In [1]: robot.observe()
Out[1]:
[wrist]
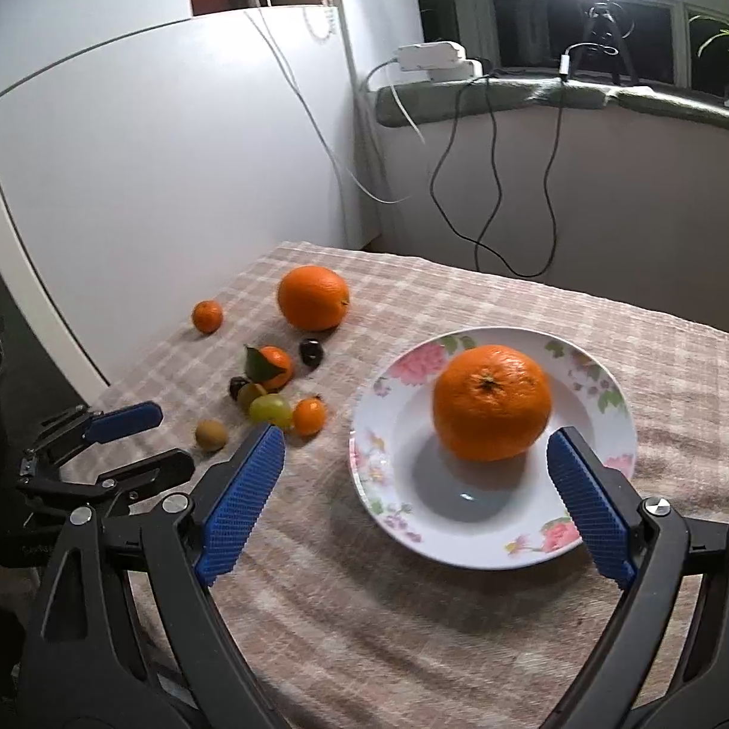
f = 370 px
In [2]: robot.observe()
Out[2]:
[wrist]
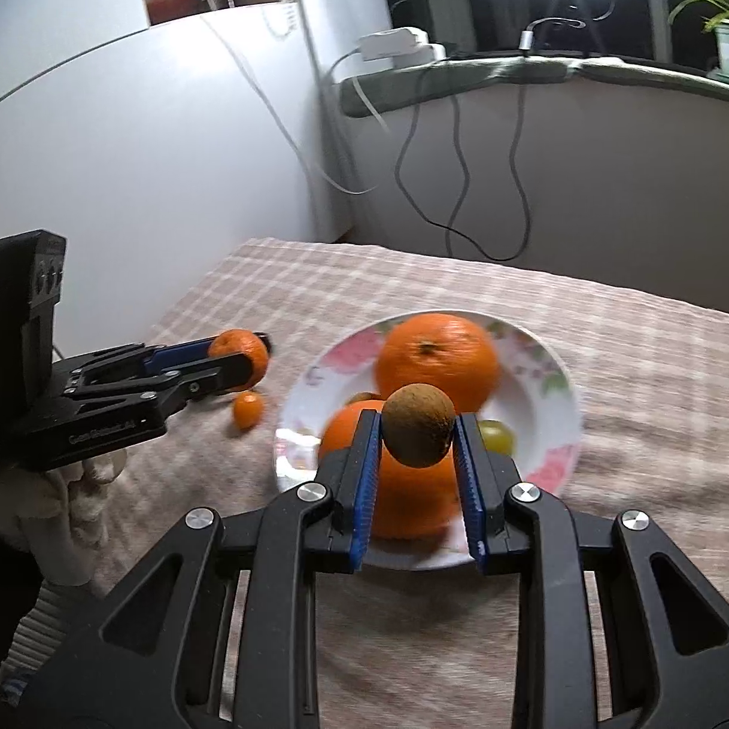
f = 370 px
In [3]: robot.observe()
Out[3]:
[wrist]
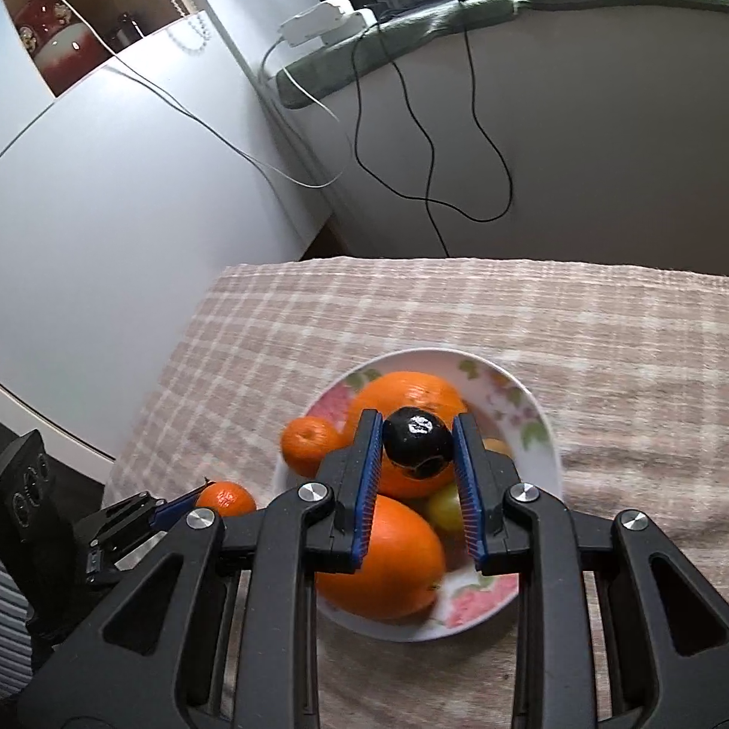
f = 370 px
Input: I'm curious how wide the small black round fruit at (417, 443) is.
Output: 2.5 centimeters
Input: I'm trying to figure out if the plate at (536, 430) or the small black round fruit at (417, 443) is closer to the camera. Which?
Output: the small black round fruit
